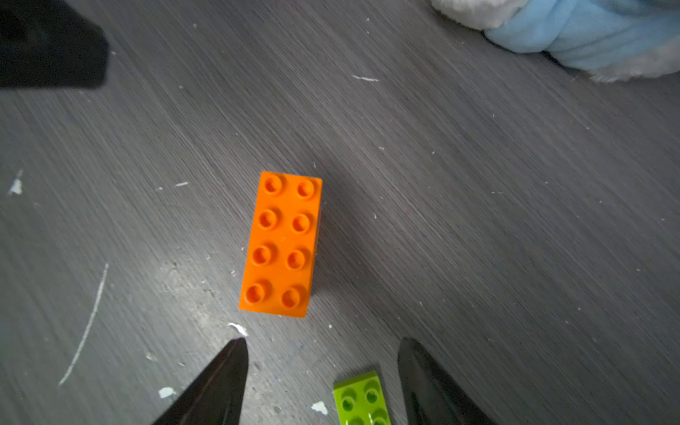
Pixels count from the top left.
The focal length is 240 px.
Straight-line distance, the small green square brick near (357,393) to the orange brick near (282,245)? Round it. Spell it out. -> Eleven centimetres
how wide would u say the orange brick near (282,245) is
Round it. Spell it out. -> Three centimetres
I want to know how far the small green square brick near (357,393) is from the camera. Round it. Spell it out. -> Fifteen centimetres
